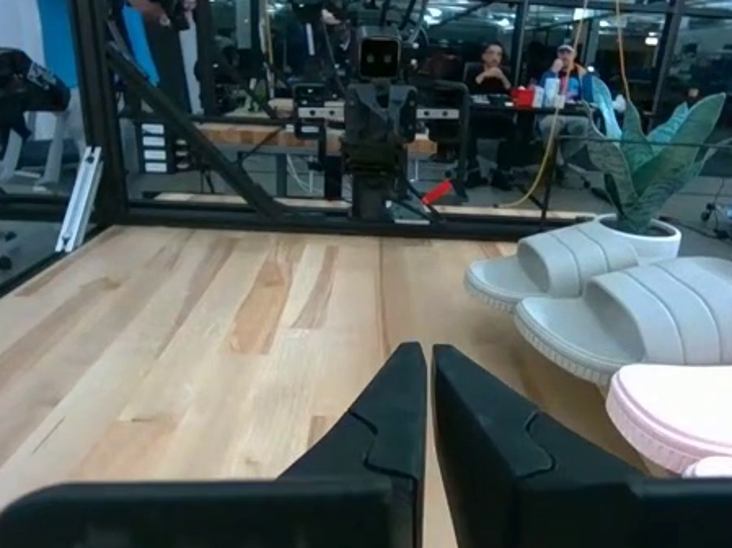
Along the tool axis, the broad strap located at (x=566, y=255) sits beyond the tool tip by 326 mm.
The side-to-side move that centers the gripper on the broad strap located at (x=566, y=255) is 137 mm right.
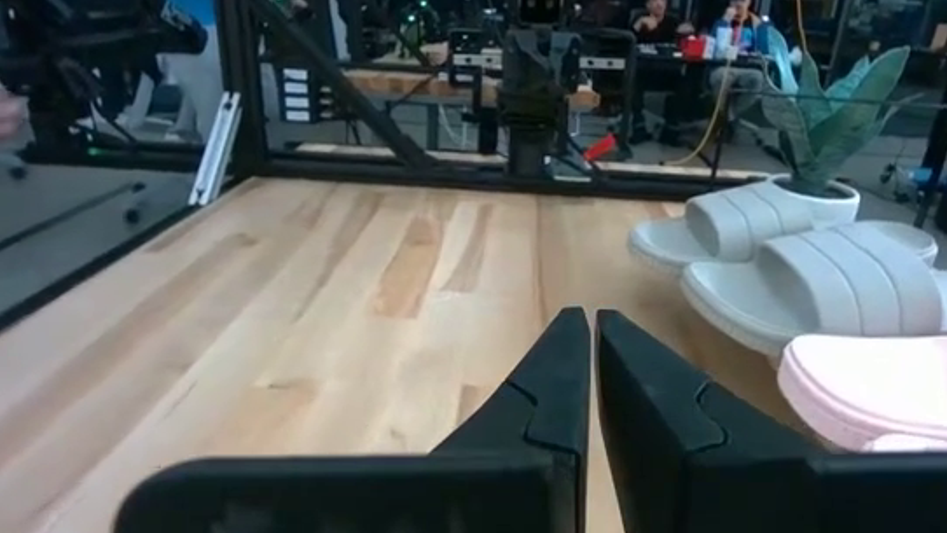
Along the tool axis, the broad strap located at (x=736, y=217) sits beyond the tool tip by 324 mm.
The side-to-side move that centers the gripper on the slide located at (x=834, y=280) is 162 mm right.
